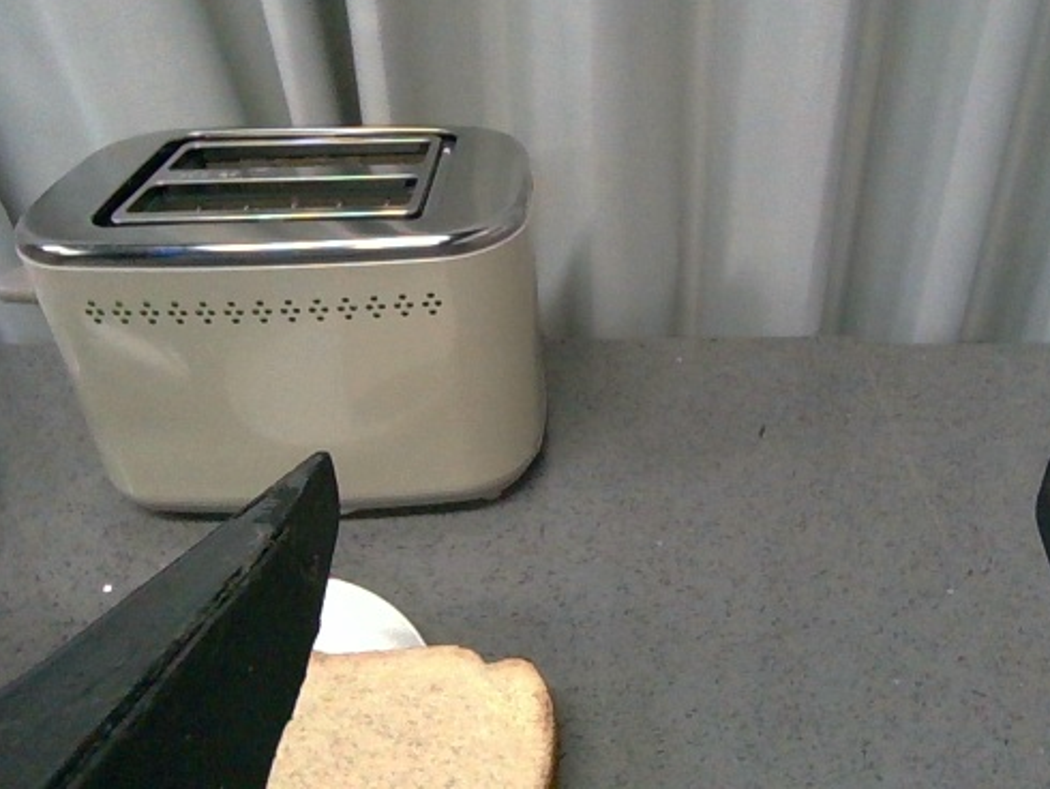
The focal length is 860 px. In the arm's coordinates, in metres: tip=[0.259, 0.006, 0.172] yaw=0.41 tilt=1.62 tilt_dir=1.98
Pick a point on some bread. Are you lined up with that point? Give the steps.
Bread: at (431, 715)
Spot straight below the gripper: below the image
Error right in the image ≈ -0.086 m
Error up in the image ≈ 0.151 m
Image right, in the arm's axes = (cos(yaw), sin(yaw)) = (cos(0.41), sin(0.41)) = (0.917, 0.399)
Image up, in the arm's axes = (-sin(yaw), cos(yaw)) = (-0.399, 0.917)
Move = error right × image right + error up × image up = -0.086 × (0.917, 0.399) + 0.151 × (-0.399, 0.917) = (-0.139, 0.104) m
New position = tip + move = (0.259, 0.006) + (-0.139, 0.104) = (0.120, 0.110) m
Distance to move = √((-0.139)² + 0.104²) = 0.174 m
Lined up (within 0.02 m)? 0.174 ≥ 0.02, so no
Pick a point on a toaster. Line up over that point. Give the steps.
Toaster: at (264, 296)
Spot straight below the gripper: below the image
Error right in the image ≈ -0.170 m
Error up in the image ≈ 0.273 m
Image right, in the arm's axes = (cos(yaw), sin(yaw)) = (cos(0.41), sin(0.41)) = (0.917, 0.399)
Image up, in the arm's axes = (-sin(yaw), cos(yaw)) = (-0.399, 0.917)
Move = error right × image right + error up × image up = -0.170 × (0.917, 0.399) + 0.273 × (-0.399, 0.917) = (-0.265, 0.183) m
New position = tip + move = (0.259, 0.006) + (-0.265, 0.183) = (-0.006, 0.189) m
Distance to move = √((-0.265)² + 0.183²) = 0.322 m
Lined up before moving (within 0.02 m)? 0.322 ≥ 0.02, so no
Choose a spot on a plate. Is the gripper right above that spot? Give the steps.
Plate: at (358, 622)
Spot straight below the gripper: below the image
Error right in the image ≈ -0.134 m
Error up in the image ≈ 0.212 m
Image right, in the arm's axes = (cos(yaw), sin(yaw)) = (cos(0.41), sin(0.41)) = (0.917, 0.399)
Image up, in the arm's axes = (-sin(yaw), cos(yaw)) = (-0.399, 0.917)
Move = error right × image right + error up × image up = -0.134 × (0.917, 0.399) + 0.212 × (-0.399, 0.917) = (-0.207, 0.141) m
New position = tip + move = (0.259, 0.006) + (-0.207, 0.141) = (0.052, 0.147) m
Distance to move = √((-0.207)² + 0.141²) = 0.250 m
Lined up (within 0.02 m)? 0.250 ≥ 0.02, so no
